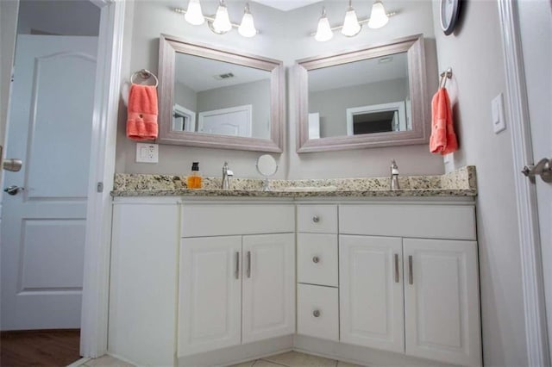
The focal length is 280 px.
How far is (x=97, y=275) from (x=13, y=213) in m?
0.82

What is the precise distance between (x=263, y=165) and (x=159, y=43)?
1.01 meters

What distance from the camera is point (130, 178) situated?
5.15 feet

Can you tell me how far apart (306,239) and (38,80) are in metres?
1.98

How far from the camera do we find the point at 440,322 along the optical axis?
1.15 metres

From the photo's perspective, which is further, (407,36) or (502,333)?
(407,36)

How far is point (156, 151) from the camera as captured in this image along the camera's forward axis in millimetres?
1691

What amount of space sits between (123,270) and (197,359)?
0.55m

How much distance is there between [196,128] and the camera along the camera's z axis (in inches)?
71.5

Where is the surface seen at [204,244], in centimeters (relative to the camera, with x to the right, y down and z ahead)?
(-32, 27, 124)

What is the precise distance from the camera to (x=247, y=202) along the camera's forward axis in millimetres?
1349

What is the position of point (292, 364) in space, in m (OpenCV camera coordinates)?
(0.08, 0.86, 1.32)

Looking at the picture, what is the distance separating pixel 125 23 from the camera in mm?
1635

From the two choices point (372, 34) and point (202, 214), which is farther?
point (372, 34)

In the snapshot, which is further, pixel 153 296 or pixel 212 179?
pixel 212 179

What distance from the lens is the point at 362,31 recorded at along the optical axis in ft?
6.30

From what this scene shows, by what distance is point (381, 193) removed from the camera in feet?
4.19

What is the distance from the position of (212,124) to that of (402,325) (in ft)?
5.06

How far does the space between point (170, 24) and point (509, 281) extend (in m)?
2.17

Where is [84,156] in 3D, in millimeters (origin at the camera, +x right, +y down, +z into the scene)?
(-1255, -178, 1828)

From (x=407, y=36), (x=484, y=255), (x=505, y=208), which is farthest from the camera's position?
(x=407, y=36)

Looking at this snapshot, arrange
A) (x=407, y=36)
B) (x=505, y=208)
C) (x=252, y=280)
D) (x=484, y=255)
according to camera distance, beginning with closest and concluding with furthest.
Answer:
(x=505, y=208), (x=484, y=255), (x=252, y=280), (x=407, y=36)

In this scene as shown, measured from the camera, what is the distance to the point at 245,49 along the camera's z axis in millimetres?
2012
